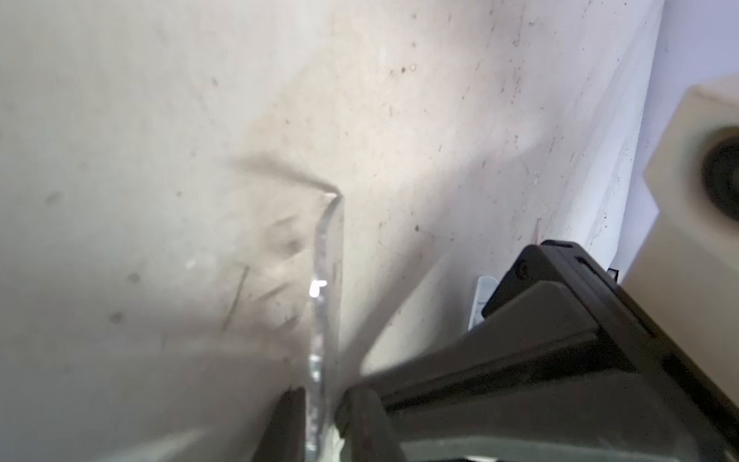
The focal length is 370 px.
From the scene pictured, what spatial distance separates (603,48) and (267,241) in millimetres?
302

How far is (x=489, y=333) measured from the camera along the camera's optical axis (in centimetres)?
13.1

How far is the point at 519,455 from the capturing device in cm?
11.2

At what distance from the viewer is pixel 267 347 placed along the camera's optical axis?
8.8cm

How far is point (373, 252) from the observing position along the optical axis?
11.1 cm

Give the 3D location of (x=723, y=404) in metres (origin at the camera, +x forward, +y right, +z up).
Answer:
(0.123, 0.101, -0.046)

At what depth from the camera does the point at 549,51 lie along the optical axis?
189 mm

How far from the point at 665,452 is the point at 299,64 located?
0.13 meters

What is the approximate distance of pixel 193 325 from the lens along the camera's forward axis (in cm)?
7.1

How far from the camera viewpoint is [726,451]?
0.12m

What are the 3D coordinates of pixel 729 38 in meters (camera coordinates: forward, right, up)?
(0.471, 0.422, 0.215)

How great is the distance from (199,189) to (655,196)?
11.9 cm

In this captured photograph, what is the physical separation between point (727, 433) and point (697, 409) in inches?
0.55

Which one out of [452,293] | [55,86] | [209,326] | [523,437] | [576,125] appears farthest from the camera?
[576,125]

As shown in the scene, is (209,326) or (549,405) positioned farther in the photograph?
(549,405)

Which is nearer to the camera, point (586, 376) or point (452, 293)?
point (586, 376)

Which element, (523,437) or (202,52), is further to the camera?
(523,437)

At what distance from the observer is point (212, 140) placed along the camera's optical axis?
63 millimetres

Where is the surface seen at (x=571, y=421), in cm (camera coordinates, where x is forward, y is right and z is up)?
(11.1, 5.4, -4.7)

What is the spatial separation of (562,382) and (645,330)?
4.5 cm

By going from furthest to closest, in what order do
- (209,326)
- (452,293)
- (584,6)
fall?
(584,6) > (452,293) > (209,326)

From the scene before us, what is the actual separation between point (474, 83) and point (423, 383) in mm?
96

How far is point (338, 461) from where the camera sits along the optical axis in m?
0.12
